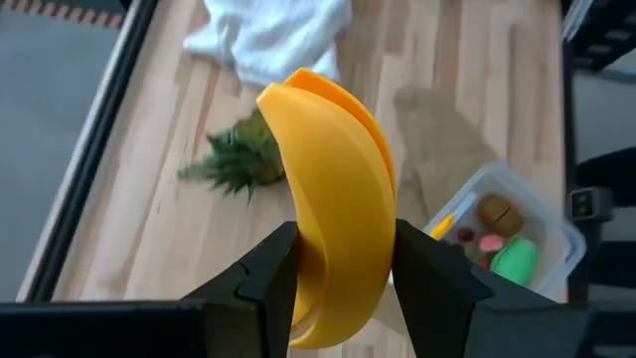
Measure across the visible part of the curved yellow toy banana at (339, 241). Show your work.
Actual size ≈ 8.6 cm
Endpoints: (316, 74), (352, 334)
Size in the image = √((352 - 316)² + (334 - 74)²) = 262 px
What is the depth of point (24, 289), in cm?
43.8
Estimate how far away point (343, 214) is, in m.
0.09
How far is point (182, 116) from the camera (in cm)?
51.7
